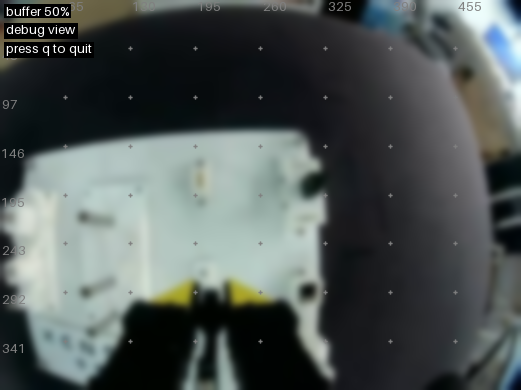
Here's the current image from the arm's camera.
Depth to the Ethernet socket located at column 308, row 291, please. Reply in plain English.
The z-distance from the camera to the Ethernet socket located at column 308, row 291 is 6.2 inches.
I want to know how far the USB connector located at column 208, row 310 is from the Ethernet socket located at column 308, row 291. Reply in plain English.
In the real scene, the USB connector located at column 208, row 310 and the Ethernet socket located at column 308, row 291 are separated by 3.6 inches, point to point.
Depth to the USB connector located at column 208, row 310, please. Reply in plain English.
The USB connector located at column 208, row 310 has a depth from the camera of 3.5 inches.
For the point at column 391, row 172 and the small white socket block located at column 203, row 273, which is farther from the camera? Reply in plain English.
Of the pair the point at column 391, row 172 and the small white socket block located at column 203, row 273, the one farther out is the point at column 391, row 172.
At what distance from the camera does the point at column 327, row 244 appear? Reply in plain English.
The camera depth at the point at column 327, row 244 is 7.5 inches.
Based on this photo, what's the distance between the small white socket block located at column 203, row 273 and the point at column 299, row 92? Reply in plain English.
The small white socket block located at column 203, row 273 and the point at column 299, row 92 are 7.6 inches apart.
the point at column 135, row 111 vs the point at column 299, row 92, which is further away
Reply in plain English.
In terms of distance to the camera, between the point at column 135, row 111 and the point at column 299, row 92 the larger belongs to the point at column 299, row 92.
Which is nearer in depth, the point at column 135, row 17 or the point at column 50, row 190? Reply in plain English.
Measured from the camera, the closer of the point at column 135, row 17 and the point at column 50, row 190 is the point at column 50, row 190.
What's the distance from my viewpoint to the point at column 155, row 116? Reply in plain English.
The point at column 155, row 116 lies at roughly 7.3 inches from the camera.
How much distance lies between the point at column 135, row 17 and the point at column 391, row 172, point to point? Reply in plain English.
The Euclidean distance from the point at column 135, row 17 to the point at column 391, row 172 measures 15.2 inches.
